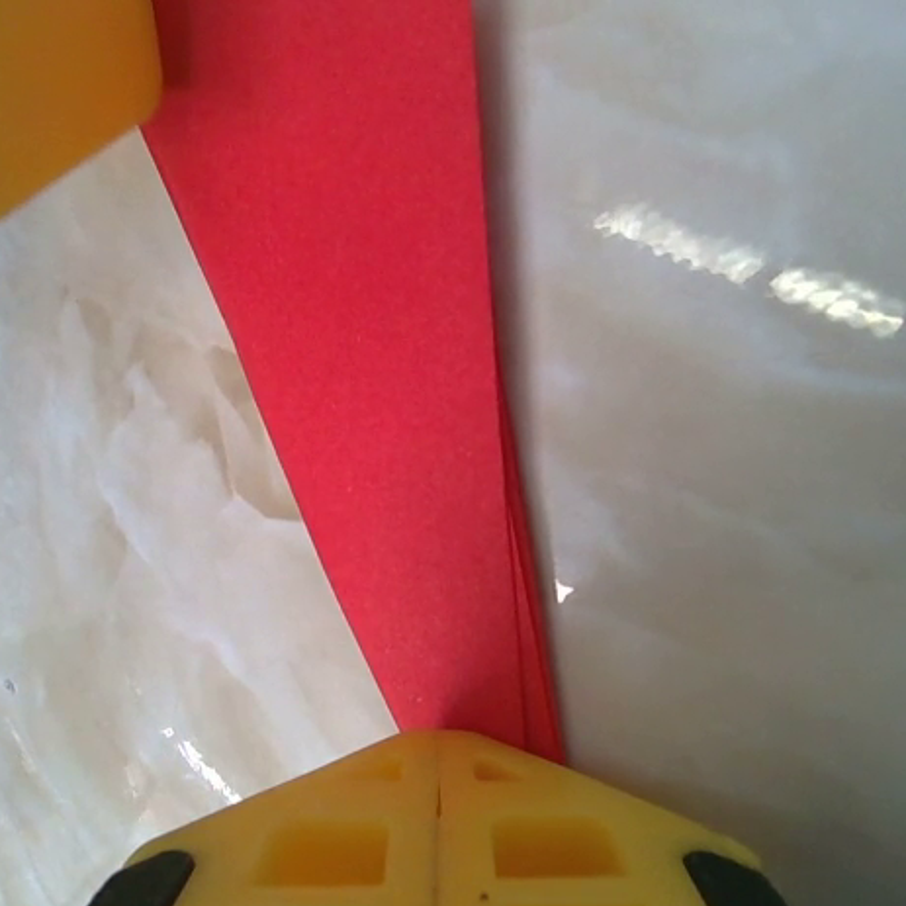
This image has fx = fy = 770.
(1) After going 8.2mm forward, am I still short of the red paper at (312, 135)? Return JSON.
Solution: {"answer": true}
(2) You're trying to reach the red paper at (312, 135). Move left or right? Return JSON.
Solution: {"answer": "left"}
